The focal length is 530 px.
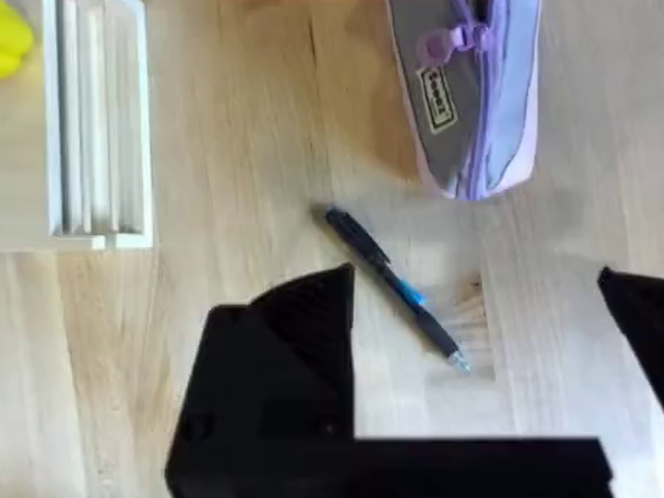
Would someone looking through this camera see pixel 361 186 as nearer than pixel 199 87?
Yes

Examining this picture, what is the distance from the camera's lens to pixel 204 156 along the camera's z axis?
1.305 feet

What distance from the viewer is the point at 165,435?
40.2 cm

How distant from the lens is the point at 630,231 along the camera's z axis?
0.326 meters

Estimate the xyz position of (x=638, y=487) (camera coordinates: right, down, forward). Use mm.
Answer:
(195, 152, 323)

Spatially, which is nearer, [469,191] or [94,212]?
[469,191]

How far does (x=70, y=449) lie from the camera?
0.423 meters

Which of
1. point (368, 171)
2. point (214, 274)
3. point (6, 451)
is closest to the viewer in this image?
point (368, 171)

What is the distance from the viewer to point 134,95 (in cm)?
40.3

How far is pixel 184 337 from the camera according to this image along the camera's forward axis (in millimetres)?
400

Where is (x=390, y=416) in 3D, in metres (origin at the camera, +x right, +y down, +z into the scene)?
(0.041, 0.116, 0.361)

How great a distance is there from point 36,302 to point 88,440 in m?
0.118

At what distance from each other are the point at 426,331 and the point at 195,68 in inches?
10.09

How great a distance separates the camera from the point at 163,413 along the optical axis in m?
0.403

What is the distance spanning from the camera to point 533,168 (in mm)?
341

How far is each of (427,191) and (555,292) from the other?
0.107 metres

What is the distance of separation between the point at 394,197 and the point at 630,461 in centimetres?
22.8

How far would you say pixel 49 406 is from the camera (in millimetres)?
429

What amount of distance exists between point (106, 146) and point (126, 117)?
0.090 feet

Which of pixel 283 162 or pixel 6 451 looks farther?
pixel 6 451

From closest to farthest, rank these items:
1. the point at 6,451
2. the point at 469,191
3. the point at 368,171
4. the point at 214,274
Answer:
the point at 469,191
the point at 368,171
the point at 214,274
the point at 6,451

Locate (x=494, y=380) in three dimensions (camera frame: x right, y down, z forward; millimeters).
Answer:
(109, 88, 345)

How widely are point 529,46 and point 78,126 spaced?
11.79 inches
